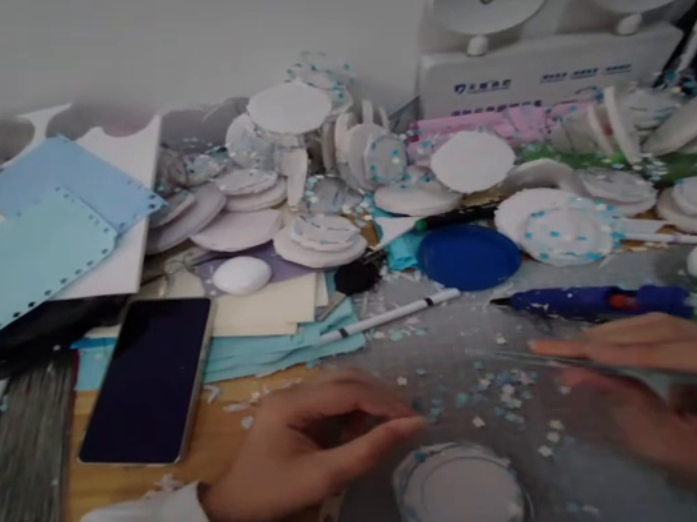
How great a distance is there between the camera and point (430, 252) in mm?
375

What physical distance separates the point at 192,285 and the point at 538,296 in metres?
0.280

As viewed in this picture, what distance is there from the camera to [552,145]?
0.422 meters

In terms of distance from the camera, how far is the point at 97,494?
10.14 inches

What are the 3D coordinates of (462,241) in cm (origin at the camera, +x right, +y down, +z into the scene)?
(10.0, -2.2, 38.1)

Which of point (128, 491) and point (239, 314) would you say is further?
point (239, 314)

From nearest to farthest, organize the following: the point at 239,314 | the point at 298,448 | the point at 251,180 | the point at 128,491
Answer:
1. the point at 298,448
2. the point at 128,491
3. the point at 239,314
4. the point at 251,180

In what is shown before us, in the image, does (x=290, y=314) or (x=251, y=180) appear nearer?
(x=290, y=314)

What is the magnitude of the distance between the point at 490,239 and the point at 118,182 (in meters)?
0.338

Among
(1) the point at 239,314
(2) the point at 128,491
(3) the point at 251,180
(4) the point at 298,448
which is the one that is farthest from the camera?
(3) the point at 251,180

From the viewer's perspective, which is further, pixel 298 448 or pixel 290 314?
pixel 290 314

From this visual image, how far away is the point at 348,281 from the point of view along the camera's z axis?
1.179ft

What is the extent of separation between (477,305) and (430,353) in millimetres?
67

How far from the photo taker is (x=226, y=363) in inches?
12.63

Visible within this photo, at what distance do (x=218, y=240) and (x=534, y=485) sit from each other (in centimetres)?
31.8

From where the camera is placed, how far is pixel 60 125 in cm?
43.0

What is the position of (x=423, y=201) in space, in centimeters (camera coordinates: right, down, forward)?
(6.9, -7.2, 40.3)

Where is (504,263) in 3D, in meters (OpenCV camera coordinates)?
(0.130, 0.003, 0.364)

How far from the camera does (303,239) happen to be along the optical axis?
349 millimetres

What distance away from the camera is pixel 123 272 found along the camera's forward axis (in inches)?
12.93

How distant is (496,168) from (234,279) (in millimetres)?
256

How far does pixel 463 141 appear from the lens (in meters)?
0.368

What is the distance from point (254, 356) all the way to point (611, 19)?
1.690 feet
